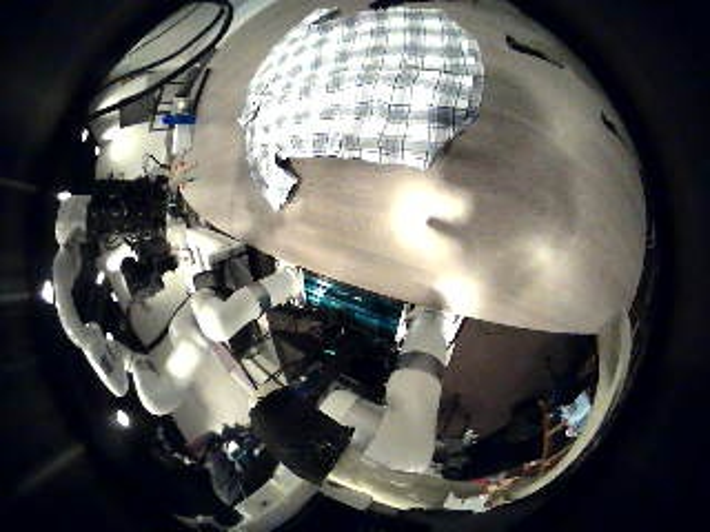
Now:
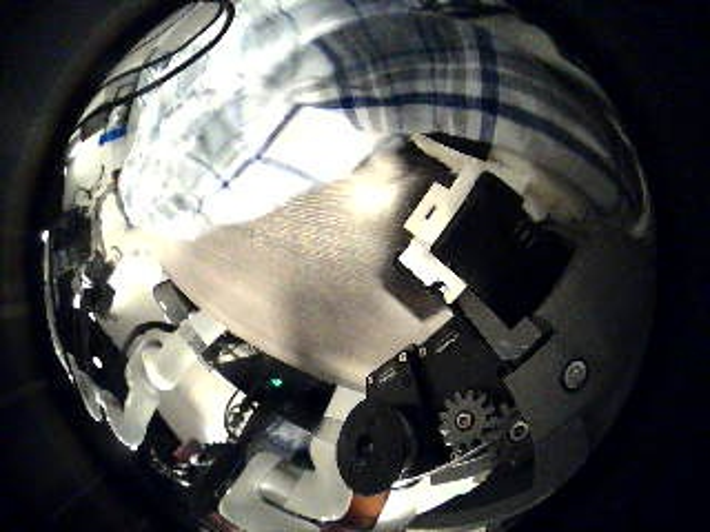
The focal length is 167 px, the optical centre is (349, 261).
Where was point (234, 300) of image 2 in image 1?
[354, 227]
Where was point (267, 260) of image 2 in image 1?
[407, 183]
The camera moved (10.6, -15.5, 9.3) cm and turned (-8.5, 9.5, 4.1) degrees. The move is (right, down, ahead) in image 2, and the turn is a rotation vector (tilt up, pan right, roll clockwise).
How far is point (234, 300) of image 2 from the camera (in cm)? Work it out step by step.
Match in image 1: (354, 227)
Lens distortion: too large to triangulate
Estimated depth ≈ 19.0 cm
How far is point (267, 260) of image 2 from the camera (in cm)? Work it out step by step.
Match in image 1: (407, 183)
Lens distortion: too large to triangulate
Estimated depth ≈ 12.8 cm
